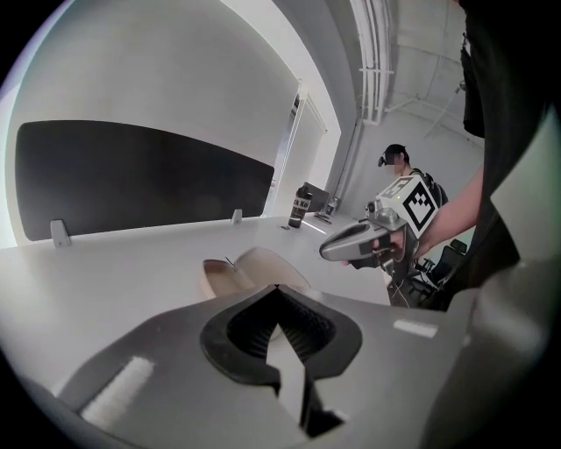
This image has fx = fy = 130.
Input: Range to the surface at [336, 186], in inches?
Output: 93.2 in
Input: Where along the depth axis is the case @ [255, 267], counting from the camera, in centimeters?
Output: 25.2 cm
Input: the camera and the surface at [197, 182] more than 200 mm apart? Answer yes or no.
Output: Yes
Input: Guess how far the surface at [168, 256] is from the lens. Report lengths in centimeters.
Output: 22.7 cm
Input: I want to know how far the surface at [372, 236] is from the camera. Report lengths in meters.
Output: 0.167 m
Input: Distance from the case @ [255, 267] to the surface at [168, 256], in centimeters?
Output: 19.0 cm
